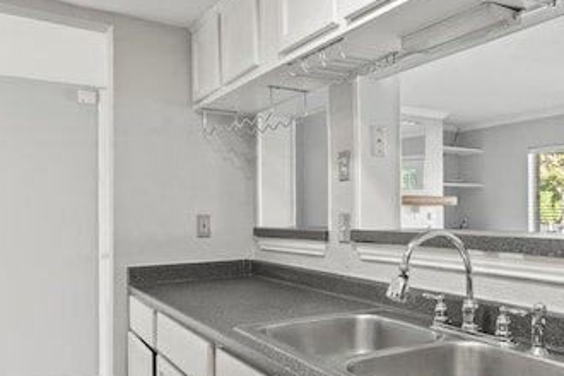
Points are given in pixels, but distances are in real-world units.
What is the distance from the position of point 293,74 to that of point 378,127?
410 mm

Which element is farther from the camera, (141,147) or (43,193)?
(43,193)

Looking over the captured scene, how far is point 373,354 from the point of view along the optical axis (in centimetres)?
123

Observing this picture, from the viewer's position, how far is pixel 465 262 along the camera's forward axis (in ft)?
4.45

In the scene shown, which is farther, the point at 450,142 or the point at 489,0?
the point at 450,142

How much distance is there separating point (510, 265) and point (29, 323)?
3.16m

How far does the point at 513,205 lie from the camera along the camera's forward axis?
18.4 ft

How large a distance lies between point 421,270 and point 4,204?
2.84 metres

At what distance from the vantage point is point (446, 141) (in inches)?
248

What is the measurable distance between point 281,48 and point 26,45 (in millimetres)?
1900

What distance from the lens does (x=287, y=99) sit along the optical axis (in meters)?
2.41

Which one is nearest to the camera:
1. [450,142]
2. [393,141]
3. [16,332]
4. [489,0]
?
[489,0]

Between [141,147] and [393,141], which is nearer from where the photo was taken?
[393,141]

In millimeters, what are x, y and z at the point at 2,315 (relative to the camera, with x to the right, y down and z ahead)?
(-1740, 800, 3443)

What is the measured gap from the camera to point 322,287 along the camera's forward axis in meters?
2.17

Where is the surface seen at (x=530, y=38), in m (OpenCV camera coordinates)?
(1.38, -0.83, 2.82)

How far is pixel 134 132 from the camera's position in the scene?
2.57 m

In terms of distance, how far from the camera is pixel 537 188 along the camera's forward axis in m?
5.39

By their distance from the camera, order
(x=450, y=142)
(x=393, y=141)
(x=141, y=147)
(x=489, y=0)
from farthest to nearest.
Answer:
(x=450, y=142)
(x=141, y=147)
(x=393, y=141)
(x=489, y=0)

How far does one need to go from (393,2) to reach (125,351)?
2007mm

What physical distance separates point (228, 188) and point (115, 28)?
94cm

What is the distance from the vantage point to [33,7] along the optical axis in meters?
2.38

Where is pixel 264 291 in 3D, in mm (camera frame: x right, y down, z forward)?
(-70, 438, 2234)
